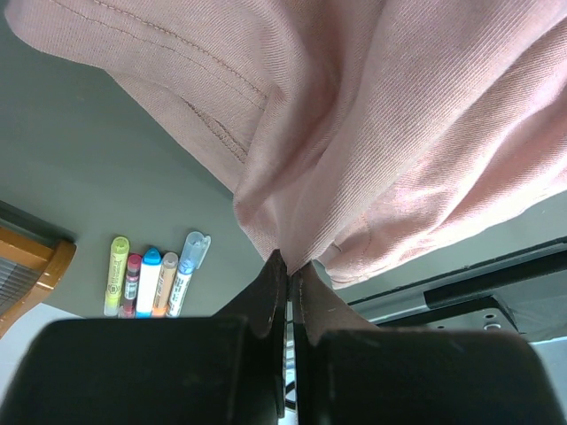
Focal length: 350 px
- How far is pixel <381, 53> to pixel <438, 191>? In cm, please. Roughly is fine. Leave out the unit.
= 8
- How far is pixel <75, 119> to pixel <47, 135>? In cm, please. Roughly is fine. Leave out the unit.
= 2
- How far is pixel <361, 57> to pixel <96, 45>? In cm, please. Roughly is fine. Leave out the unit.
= 10
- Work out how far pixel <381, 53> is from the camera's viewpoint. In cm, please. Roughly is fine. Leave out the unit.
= 11
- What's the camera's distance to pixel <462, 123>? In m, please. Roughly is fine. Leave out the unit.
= 0.14
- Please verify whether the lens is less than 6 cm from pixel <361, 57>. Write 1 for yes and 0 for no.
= 0
